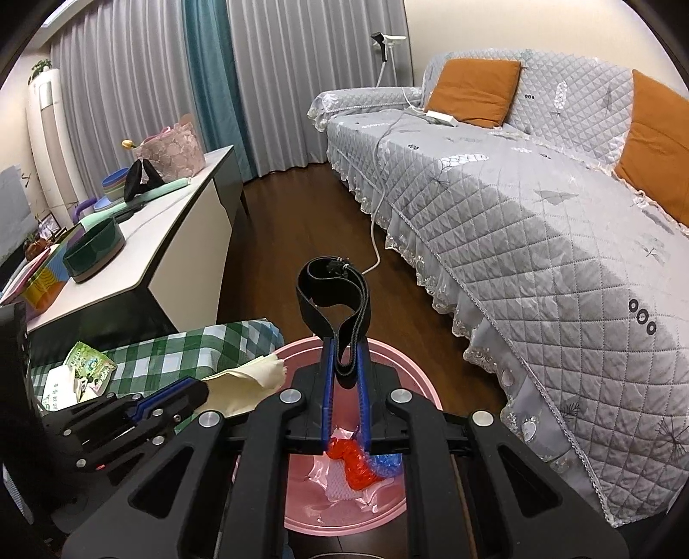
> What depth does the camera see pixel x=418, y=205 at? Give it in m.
0.590 m
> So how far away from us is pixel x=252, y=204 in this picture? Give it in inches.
60.1 in
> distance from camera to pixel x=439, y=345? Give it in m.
0.631 m
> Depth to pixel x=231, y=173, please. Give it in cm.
100.0 cm
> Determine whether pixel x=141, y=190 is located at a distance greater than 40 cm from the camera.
Yes
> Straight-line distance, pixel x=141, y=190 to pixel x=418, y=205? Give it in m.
0.749 m
